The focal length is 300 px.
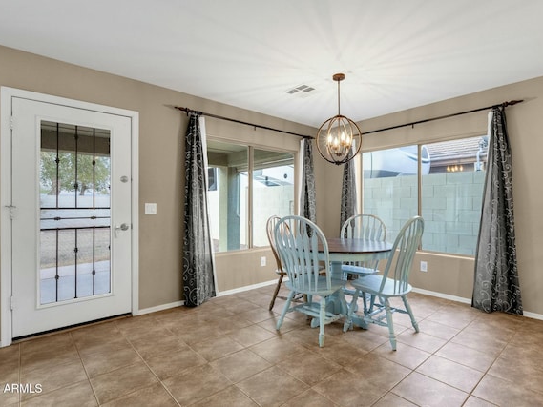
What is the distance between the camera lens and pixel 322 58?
2706mm

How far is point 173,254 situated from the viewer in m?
3.46

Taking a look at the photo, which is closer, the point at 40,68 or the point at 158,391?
the point at 158,391

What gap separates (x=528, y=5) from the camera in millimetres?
1935

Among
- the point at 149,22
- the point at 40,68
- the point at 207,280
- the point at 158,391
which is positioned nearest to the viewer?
the point at 158,391

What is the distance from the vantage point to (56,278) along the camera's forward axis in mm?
2767

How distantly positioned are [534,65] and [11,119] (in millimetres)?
4676

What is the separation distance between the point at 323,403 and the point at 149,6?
2720 mm

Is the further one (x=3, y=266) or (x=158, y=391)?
(x=3, y=266)

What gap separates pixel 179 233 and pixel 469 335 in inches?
120

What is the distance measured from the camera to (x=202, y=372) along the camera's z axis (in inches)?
81.4

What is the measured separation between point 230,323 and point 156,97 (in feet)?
8.28

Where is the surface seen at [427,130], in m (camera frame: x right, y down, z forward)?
(2.03, -0.96, 3.86)

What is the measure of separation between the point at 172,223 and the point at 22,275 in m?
1.36

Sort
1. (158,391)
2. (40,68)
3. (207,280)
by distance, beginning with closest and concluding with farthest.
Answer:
(158,391), (40,68), (207,280)

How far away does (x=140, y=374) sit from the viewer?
2.05 m

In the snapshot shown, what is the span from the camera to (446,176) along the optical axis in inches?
149

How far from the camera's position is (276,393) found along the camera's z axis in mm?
1825

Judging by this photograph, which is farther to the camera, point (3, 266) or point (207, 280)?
point (207, 280)

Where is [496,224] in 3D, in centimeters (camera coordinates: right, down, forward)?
(237, 22, 310)

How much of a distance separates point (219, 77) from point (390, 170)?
276 cm

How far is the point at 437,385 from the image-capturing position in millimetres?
1877

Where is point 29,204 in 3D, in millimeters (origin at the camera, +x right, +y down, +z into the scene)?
(-2080, 8, 2628)
